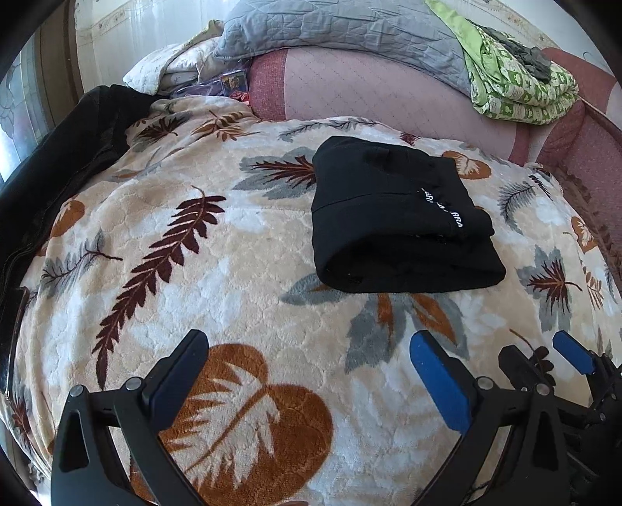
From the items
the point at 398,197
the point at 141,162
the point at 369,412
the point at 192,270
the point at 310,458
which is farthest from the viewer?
the point at 141,162

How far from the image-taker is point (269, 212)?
23.8cm

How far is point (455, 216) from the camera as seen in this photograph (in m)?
0.161

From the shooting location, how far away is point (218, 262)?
19.8 centimetres

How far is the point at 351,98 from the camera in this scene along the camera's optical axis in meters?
0.426

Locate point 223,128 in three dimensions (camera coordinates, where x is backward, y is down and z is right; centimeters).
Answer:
(-37.8, -24.8, -16.1)

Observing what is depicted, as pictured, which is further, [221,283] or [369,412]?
[221,283]

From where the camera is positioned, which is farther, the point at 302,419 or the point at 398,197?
the point at 398,197

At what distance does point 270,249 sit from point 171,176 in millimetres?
186

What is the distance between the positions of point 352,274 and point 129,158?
0.450 meters

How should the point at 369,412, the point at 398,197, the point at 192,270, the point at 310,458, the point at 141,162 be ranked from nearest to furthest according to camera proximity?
the point at 310,458 < the point at 369,412 < the point at 398,197 < the point at 192,270 < the point at 141,162

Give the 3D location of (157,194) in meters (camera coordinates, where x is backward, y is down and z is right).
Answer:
(-0.239, -0.081, -0.183)

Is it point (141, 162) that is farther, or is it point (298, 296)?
point (141, 162)

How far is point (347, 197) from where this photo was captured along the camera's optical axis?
17.1 cm

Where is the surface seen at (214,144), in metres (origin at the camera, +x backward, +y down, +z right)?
(-0.339, -0.192, -0.158)

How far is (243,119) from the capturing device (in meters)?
0.437

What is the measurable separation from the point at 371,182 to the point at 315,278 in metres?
0.089

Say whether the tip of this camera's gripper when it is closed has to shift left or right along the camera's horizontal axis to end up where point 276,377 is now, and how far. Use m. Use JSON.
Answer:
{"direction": "left", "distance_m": 0.021}

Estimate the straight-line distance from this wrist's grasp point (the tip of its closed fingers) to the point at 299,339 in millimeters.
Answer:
36

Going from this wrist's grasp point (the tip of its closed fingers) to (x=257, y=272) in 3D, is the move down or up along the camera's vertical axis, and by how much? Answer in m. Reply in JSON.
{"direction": "up", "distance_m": 0.026}

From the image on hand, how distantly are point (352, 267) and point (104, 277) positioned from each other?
234mm

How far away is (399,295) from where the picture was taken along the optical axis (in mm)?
186

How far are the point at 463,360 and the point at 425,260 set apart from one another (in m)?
0.087

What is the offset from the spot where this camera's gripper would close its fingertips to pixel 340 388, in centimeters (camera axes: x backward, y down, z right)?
(-0.7, 4.7, 2.0)

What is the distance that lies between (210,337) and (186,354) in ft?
0.249

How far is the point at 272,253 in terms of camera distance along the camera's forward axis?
0.678 ft

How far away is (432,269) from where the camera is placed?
0.602 feet
